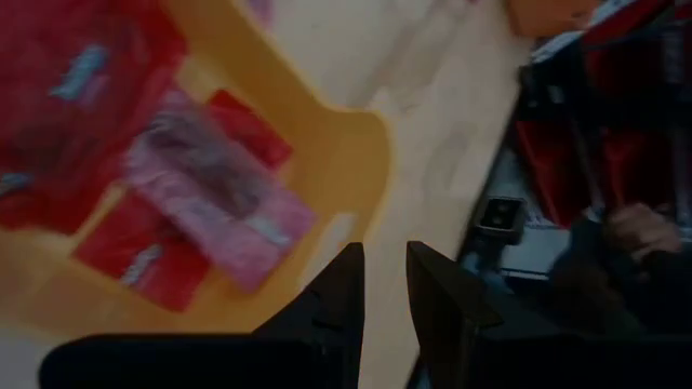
Length of the straight line joining the yellow tray near column 61, row 300 and the red candy packet near column 135, row 247? Say it as you would aloud.
Three centimetres
From end to end, how long is the red candy packet near column 135, row 247? Say it as you would aloud.
Five centimetres
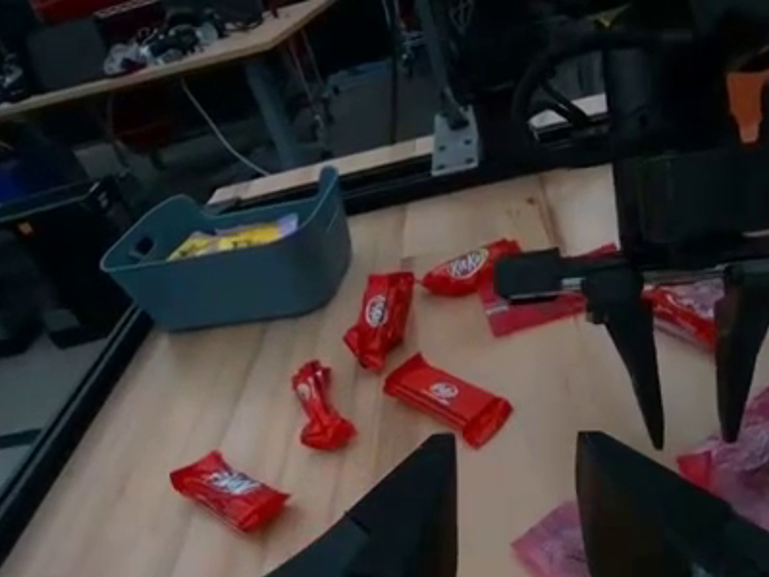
Length of the straight line joining the pinkish-red candy packet near column 548, row 549 and the red candy packet near column 376, row 334? Say it as you would aloud.
Twenty-one centimetres
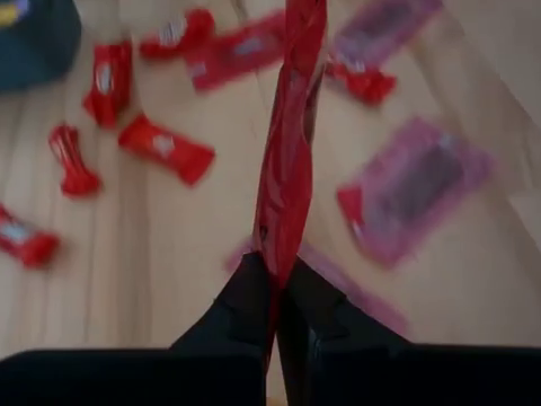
Length of the straight line joining the pinkish-red candy packet near column 429, row 168 and the red candy packet near column 106, row 100? Say it as you would aloud.
Twenty-eight centimetres
